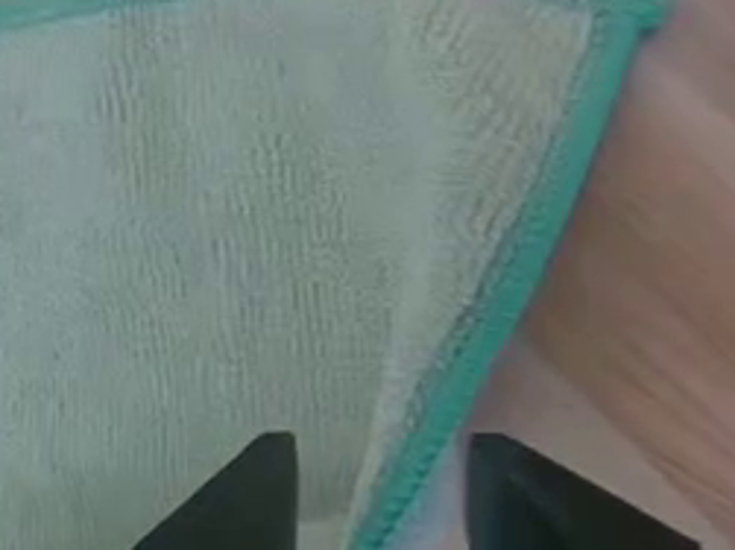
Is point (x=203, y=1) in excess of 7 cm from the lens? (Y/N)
Y

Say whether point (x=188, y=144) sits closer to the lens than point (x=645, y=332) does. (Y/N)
N

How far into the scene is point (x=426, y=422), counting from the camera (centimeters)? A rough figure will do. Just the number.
15

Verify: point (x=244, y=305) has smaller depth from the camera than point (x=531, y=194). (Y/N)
N

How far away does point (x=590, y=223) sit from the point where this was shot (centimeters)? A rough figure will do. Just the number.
15

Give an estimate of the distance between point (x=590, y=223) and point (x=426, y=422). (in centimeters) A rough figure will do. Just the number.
4

